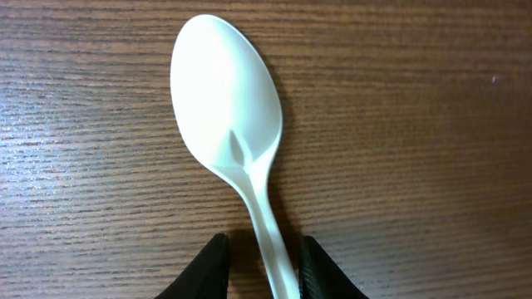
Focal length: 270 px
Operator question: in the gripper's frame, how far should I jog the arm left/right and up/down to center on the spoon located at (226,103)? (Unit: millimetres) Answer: Move the gripper 12 millimetres left and 48 millimetres up.
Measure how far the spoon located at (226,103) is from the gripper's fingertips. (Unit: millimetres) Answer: 51 millimetres from the fingertips.
